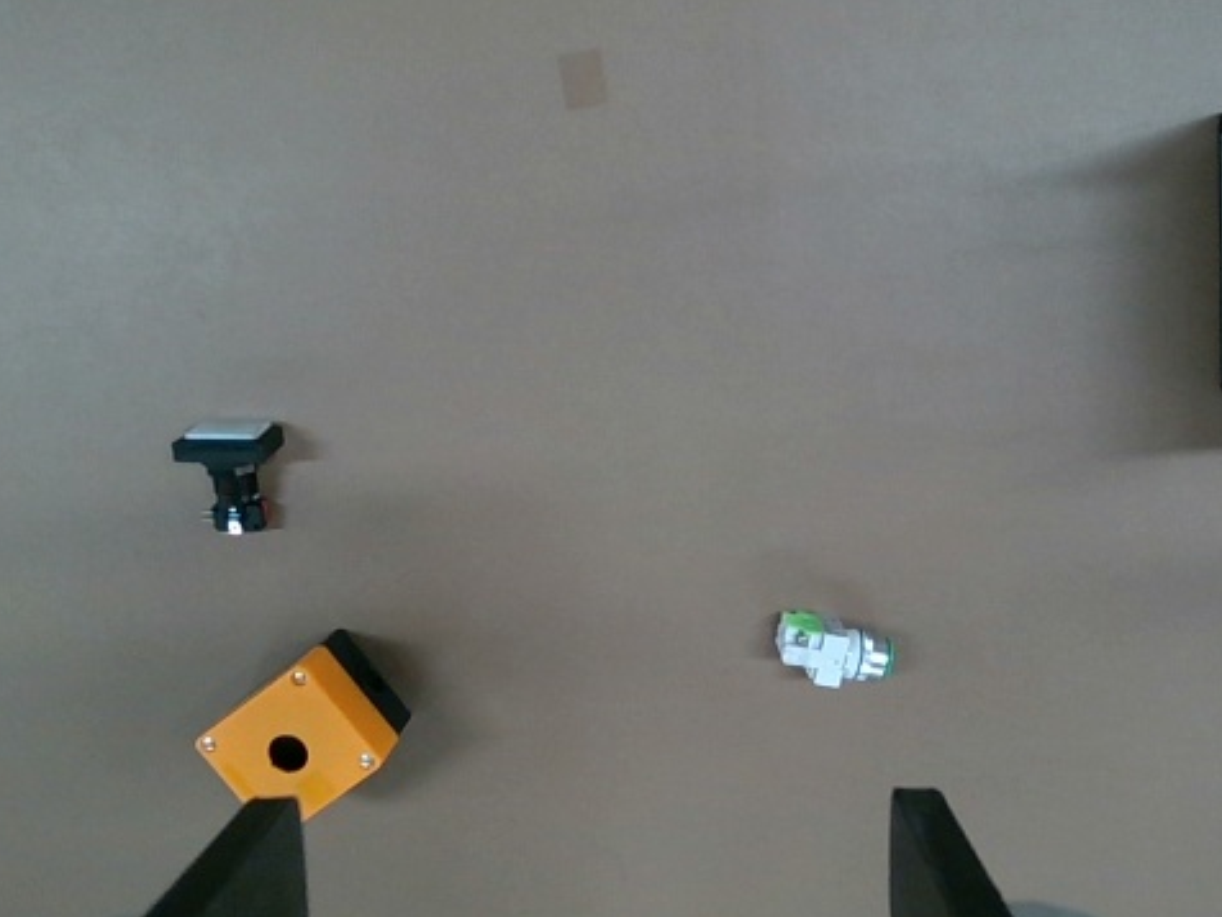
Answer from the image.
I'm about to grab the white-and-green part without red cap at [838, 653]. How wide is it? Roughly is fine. I'd say 4 cm.
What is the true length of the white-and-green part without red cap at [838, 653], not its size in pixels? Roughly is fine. 7 cm.
